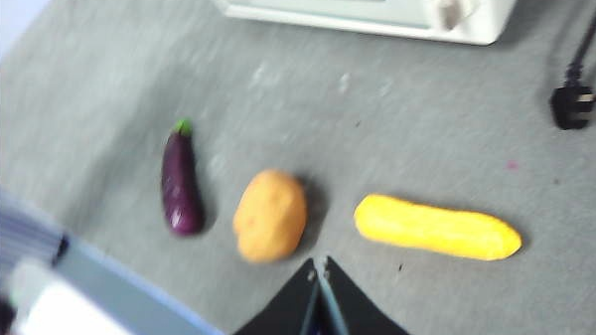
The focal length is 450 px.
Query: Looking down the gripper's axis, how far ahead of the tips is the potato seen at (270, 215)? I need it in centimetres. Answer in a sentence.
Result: For the fingertips to be even with the potato seen at (270, 215), the arm must advance 24.5 centimetres.
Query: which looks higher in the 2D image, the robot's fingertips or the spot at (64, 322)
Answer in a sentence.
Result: The robot's fingertips are higher in the 2D image.
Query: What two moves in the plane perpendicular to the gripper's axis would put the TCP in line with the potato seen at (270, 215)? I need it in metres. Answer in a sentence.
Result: Aligning the claw with the potato seen at (270, 215) in the tool frame takes 0.043 metres to the left and 0.098 metres down.
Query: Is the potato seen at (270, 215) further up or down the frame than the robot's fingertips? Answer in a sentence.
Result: In the frame, the potato seen at (270, 215) appears further up.
